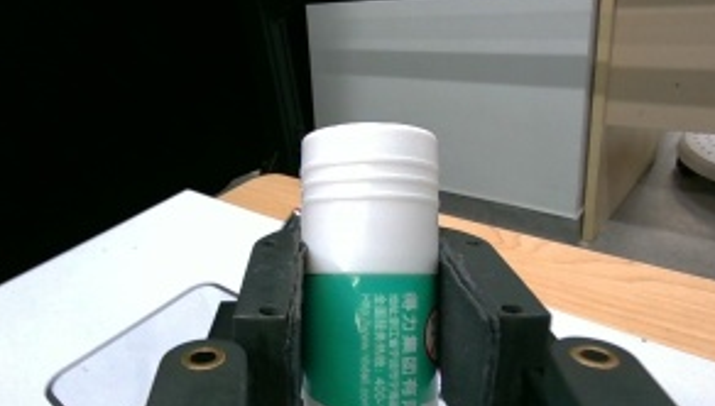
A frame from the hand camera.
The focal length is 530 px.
The distance from the camera to the spot at 566,118 is 1.3 m.
The spot at 282,101 lies at roughly 1.4 m from the camera.
From the lens, the spot at 478,152 is about 1.5 m away.
The camera sees the spot at 437,8 at a depth of 1.4 m.
Taking depth into account, the spot at 334,20 and the spot at 282,101 are 0.4 m apart.
The spot at 334,20 and the spot at 268,37 differ in depth, and the closer of them is the spot at 268,37.
The spot at 535,52 lies at roughly 1.3 m from the camera.
In the real scene, the spot at 566,118 and the spot at 437,8 are separated by 0.4 m, point to point.
